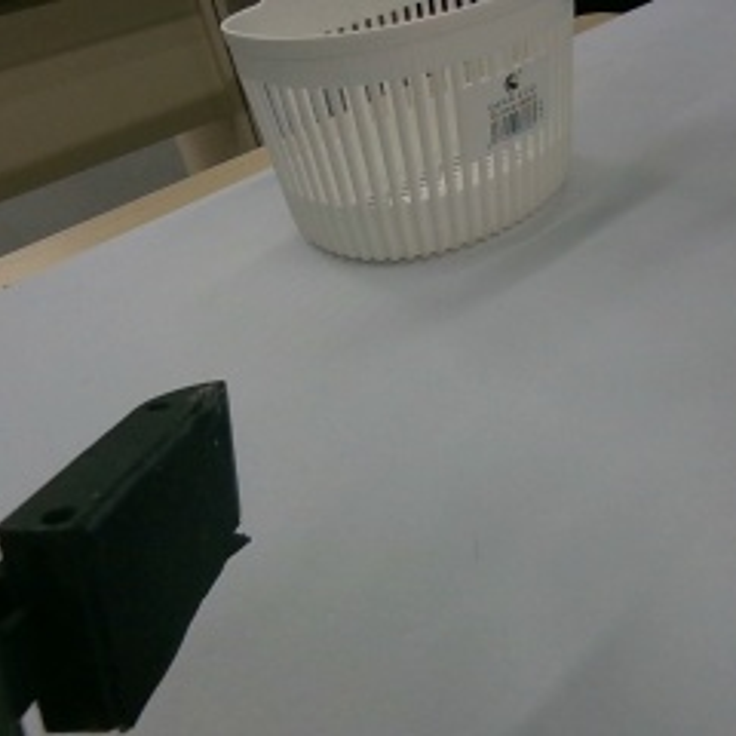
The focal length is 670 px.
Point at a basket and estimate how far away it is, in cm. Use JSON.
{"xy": [415, 139], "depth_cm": 28.0}
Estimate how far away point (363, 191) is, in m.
0.29
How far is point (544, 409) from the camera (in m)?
0.23
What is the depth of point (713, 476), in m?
0.20
